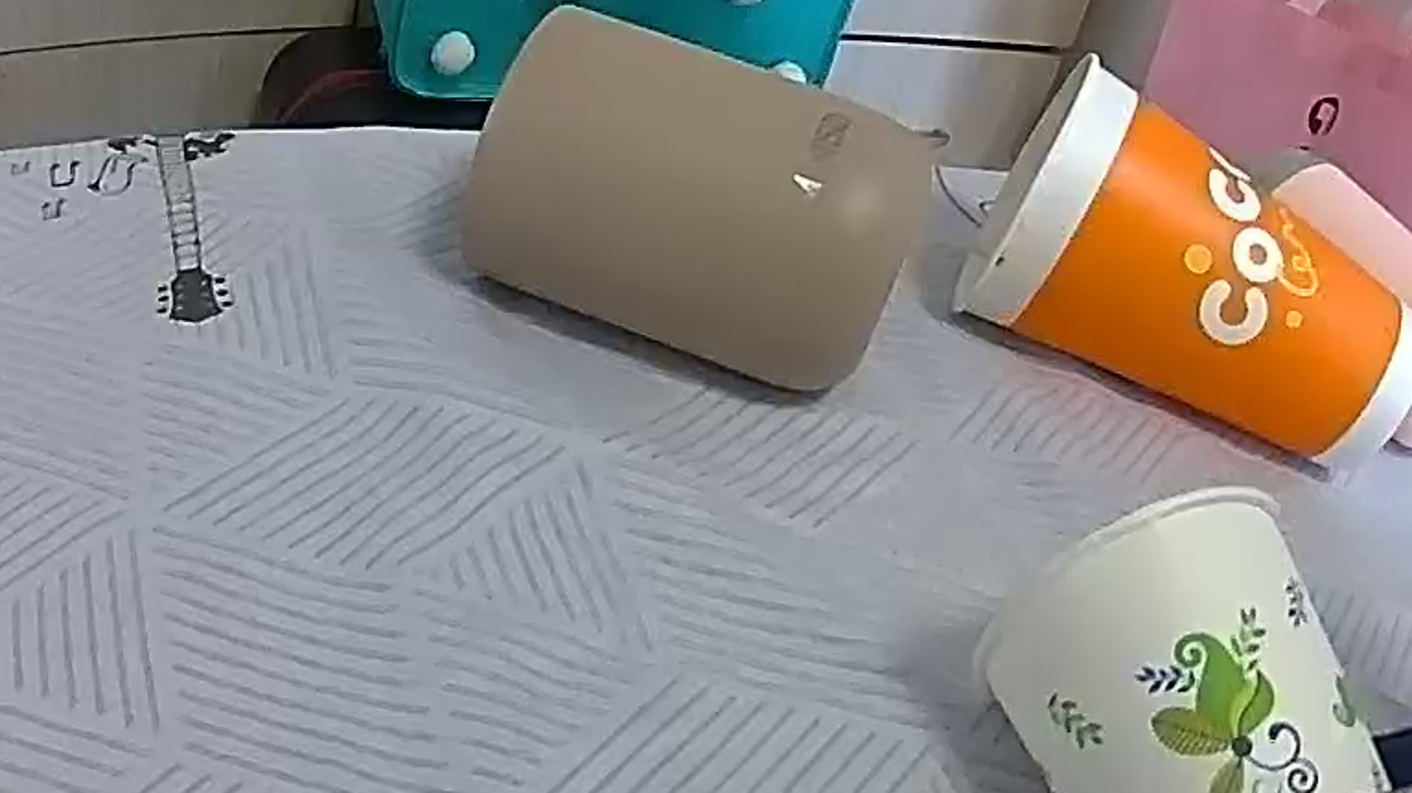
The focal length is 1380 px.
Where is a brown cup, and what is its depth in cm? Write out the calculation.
Pixel: (702, 203)
Edge pixels: (489, 121), (895, 275)
Apparent size = sqrt((895 - 489)**2 + (275 - 121)**2) = 434 px
Actual size ~ 10.3 cm
Distance = focal length * actual size / apparent size = 1380 * 10.3 / 434 = 32.8 cm
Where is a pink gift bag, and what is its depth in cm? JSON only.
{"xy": [1265, 61], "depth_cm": 96.1}
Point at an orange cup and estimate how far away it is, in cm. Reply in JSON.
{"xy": [1131, 252], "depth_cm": 36.9}
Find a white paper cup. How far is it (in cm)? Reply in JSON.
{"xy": [1173, 683], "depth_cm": 22.5}
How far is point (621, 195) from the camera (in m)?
0.31
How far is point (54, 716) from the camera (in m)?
0.22
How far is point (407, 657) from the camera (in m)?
0.26
